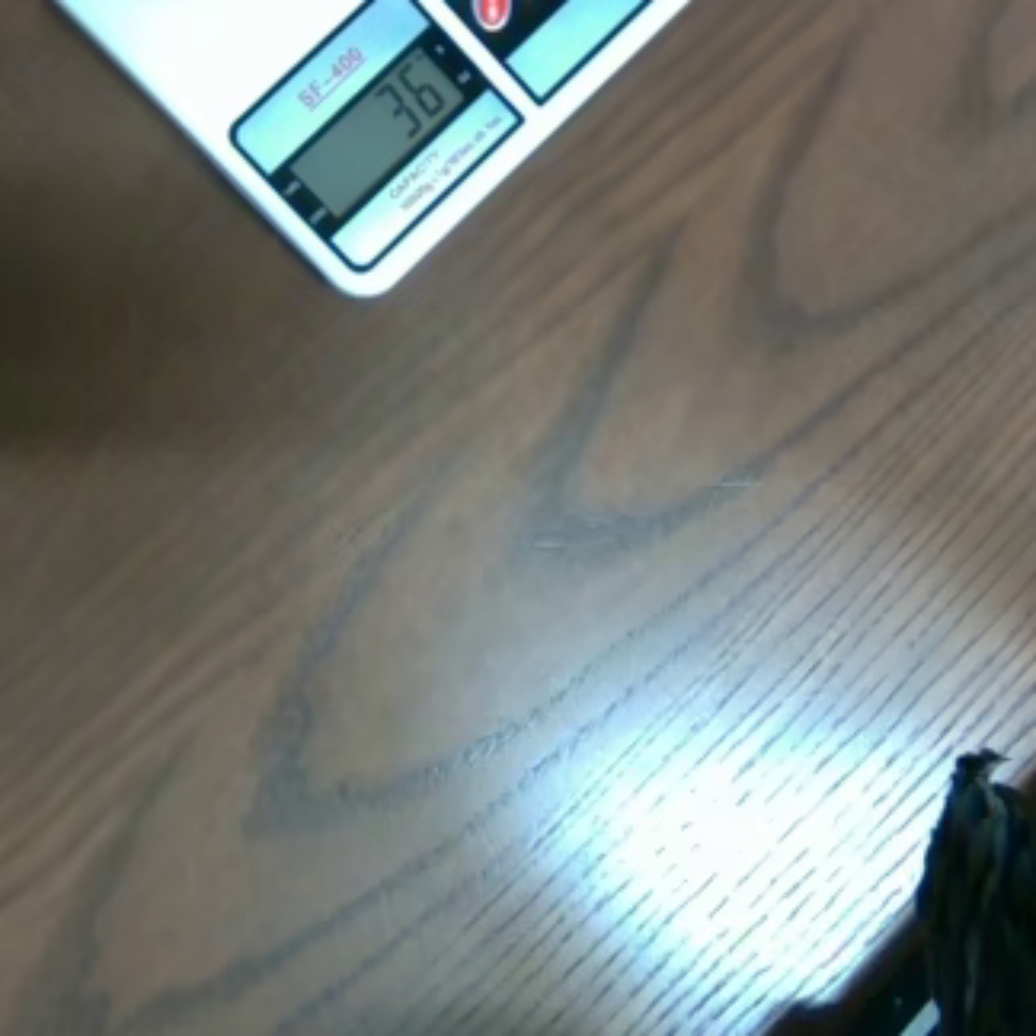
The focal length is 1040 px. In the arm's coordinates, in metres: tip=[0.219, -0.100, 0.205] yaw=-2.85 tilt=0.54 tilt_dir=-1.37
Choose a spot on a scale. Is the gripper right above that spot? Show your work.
Scale: pixel (372, 39)
Going straight down, the gripper lands at: (394, 647)
Gap right in the picture ≈ -0.009 m
Gap up in the picture ≈ 0.174 m
Picture right, in the arm's axes = (cos(yaw), sin(yaw)) = (cos(-2.85), sin(-2.85)) = (-0.958, -0.287)
Picture up, in the arm's axes = (-sin(yaw), cos(yaw)) = (0.287, -0.958)
Move = gap right × picture right + gap up × picture up = -0.009 × (-0.958, -0.287) + 0.174 × (0.287, -0.958) = (0.059, -0.164) m
Target = tip + move = (0.219, -0.100) + (0.059, -0.164) = (0.278, -0.264) m
Distance to move = √(0.059² + (-0.164)²) = 0.174 m
Lined up (within 0.02 m)? 0.174 ≥ 0.02, so no
